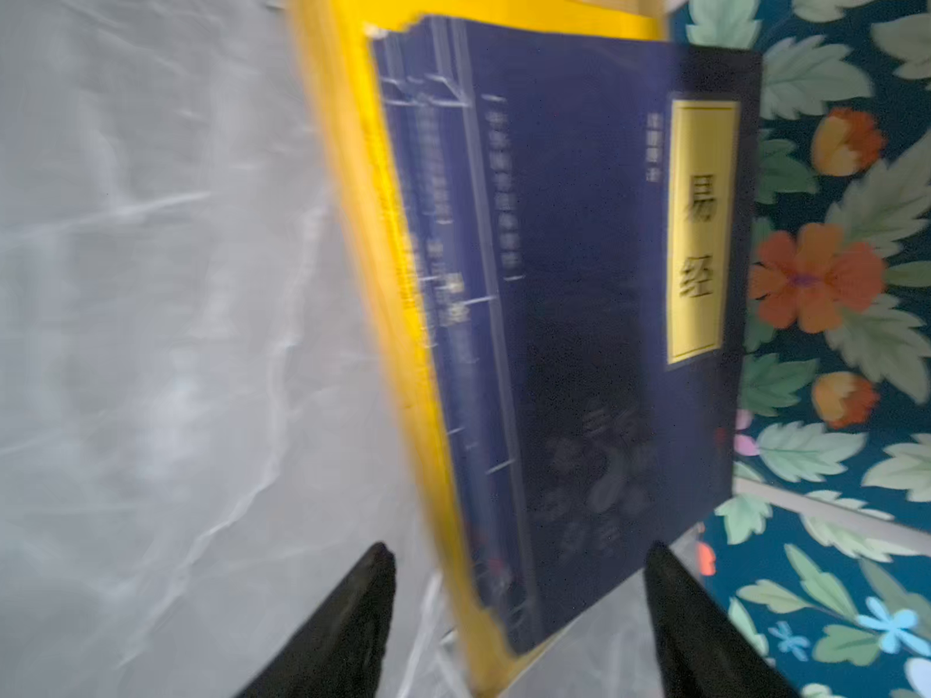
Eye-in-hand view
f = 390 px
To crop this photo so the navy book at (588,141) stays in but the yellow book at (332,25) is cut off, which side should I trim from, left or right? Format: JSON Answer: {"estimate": "left"}
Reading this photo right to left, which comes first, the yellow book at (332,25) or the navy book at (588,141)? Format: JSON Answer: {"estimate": "the navy book"}
